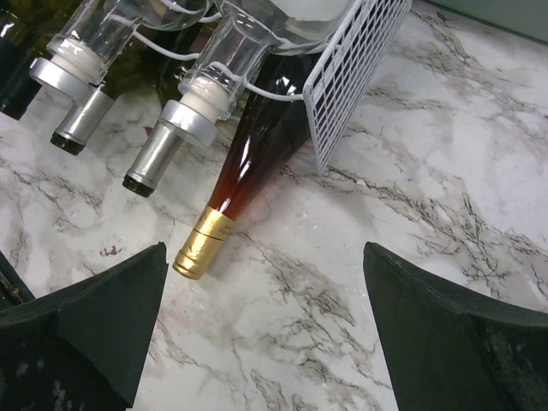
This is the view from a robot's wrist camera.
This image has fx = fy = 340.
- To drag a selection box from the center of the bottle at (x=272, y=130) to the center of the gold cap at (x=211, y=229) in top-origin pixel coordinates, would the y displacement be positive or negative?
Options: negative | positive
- positive
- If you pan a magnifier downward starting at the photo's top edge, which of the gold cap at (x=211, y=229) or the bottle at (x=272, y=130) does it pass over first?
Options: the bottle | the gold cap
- the bottle
